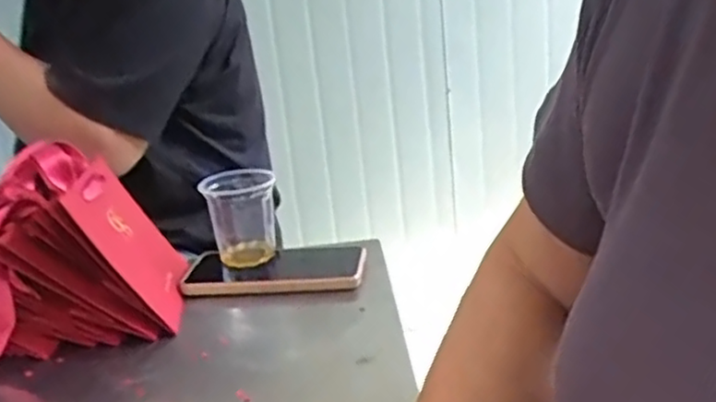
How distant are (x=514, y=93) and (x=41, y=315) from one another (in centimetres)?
45.4

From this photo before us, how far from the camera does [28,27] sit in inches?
56.61

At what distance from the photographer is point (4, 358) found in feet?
1.75

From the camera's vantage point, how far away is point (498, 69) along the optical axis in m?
0.64

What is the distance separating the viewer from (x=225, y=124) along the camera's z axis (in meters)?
1.06

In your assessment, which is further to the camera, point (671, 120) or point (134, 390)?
point (134, 390)

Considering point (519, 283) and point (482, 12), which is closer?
point (519, 283)

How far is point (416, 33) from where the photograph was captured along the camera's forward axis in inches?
22.66

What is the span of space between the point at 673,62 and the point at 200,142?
2.733 ft

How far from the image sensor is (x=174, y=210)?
1.01m

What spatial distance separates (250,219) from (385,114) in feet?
0.63

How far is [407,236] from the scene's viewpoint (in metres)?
0.60

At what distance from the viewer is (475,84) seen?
627mm

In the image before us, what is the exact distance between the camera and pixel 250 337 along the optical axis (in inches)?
22.69

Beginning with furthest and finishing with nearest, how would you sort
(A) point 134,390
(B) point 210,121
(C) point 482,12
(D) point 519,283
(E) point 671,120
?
(B) point 210,121, (C) point 482,12, (A) point 134,390, (D) point 519,283, (E) point 671,120

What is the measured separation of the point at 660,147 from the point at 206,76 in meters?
0.84

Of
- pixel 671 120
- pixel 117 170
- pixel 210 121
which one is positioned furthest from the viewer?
pixel 210 121

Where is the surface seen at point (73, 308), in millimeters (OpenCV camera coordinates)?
(-221, 83, 538)

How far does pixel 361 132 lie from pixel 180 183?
1.716 feet

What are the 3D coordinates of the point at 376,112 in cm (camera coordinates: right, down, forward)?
(1.5, -7.1, 56.0)

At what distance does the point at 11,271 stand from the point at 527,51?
487 mm

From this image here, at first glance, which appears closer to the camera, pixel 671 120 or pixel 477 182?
pixel 671 120

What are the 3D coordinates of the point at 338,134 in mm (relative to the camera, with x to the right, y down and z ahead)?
(-15, -52, 534)
